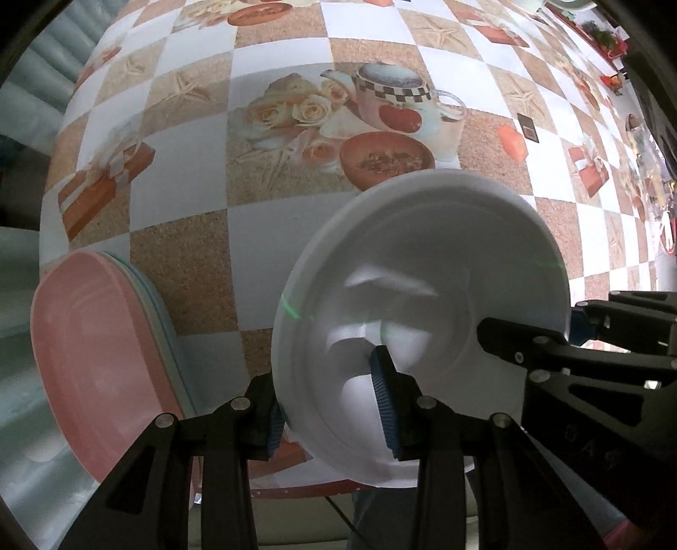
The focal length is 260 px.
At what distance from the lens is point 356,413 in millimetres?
117

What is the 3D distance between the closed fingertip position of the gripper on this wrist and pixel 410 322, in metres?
0.044

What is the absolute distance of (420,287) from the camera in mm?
133

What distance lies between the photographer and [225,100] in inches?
5.32

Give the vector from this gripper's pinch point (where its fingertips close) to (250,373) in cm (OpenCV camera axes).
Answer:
(-5.2, 1.7, 1.7)

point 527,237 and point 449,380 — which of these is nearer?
point 527,237

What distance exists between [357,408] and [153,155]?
0.684 feet

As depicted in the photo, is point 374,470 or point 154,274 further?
point 154,274

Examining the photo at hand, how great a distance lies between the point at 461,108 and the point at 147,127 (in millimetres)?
239

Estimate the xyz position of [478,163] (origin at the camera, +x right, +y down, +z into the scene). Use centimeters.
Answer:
(10.0, -8.7, 14.9)

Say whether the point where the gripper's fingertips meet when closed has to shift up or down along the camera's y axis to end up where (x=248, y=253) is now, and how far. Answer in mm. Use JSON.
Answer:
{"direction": "up", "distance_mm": 55}

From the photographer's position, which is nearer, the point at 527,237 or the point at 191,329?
the point at 527,237

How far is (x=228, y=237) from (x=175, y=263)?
40 mm

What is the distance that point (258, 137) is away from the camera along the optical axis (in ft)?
0.458

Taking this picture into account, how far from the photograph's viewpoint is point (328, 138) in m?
0.143

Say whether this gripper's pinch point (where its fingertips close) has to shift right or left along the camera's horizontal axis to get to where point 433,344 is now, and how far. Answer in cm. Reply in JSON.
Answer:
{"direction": "right", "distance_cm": 5.7}

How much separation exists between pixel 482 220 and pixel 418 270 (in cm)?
4.2

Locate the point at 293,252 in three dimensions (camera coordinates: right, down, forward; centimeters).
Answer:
(-2.4, -2.0, 14.5)

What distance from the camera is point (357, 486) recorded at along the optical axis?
0.149m

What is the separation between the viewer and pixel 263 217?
5.62 inches

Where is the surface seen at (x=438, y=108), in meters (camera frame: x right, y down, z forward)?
(0.074, -0.129, 0.144)

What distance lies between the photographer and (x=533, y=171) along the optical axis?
0.499ft

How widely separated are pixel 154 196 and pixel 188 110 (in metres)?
0.069

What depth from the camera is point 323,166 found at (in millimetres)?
144

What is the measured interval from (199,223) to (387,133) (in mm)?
131
